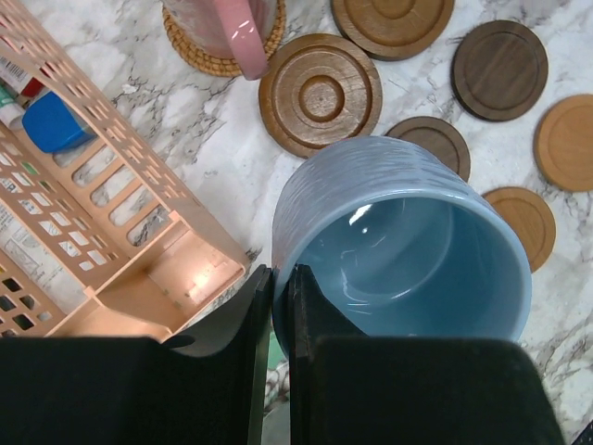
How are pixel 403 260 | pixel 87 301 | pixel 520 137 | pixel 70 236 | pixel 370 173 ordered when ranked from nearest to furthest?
pixel 370 173, pixel 403 260, pixel 87 301, pixel 70 236, pixel 520 137

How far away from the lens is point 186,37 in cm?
31.4

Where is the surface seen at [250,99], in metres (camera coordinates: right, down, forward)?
(-0.044, -0.115, 0.327)

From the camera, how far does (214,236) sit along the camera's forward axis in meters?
0.28

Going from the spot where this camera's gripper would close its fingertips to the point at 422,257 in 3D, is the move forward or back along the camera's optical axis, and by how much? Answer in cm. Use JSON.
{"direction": "forward", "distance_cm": 3.0}

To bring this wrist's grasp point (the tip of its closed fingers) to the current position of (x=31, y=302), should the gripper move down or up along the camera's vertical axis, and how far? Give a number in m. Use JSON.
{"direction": "down", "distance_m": 0.048}

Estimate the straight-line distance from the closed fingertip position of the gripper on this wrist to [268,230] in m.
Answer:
0.19

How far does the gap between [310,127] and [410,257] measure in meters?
0.18

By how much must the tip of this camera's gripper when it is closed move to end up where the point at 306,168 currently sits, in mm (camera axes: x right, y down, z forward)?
(10, -46, 20)

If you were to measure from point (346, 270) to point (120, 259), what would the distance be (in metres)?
0.22

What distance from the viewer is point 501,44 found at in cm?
32.6

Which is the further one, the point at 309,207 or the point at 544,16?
the point at 544,16

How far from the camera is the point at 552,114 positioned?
1.091ft

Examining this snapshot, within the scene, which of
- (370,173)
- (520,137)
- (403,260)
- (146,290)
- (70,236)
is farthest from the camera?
(520,137)

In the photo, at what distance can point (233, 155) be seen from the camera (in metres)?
0.33

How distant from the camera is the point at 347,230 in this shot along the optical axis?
18.2 centimetres

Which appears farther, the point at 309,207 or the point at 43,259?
the point at 43,259

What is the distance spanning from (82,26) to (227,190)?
0.19 m

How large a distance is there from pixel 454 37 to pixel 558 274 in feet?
0.81

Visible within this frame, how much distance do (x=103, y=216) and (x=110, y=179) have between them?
0.03 meters

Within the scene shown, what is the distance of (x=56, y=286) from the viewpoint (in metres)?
0.32

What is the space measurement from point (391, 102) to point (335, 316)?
0.29 metres

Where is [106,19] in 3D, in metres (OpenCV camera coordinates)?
(-0.171, -0.183, 0.316)

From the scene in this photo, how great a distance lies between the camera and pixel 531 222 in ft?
1.12

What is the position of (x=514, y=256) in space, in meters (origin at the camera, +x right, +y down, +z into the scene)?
(0.071, 0.010, 0.120)

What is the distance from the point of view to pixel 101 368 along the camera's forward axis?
0.104 ft

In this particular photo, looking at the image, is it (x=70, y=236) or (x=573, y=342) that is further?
(x=573, y=342)
